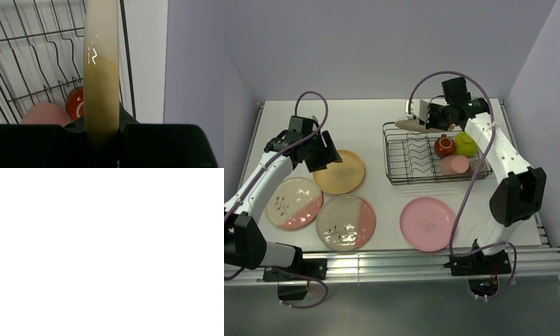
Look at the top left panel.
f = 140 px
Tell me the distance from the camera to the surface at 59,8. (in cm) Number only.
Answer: 27.8
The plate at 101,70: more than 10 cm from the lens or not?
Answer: no
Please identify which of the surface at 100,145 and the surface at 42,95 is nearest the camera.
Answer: surface at 100,145
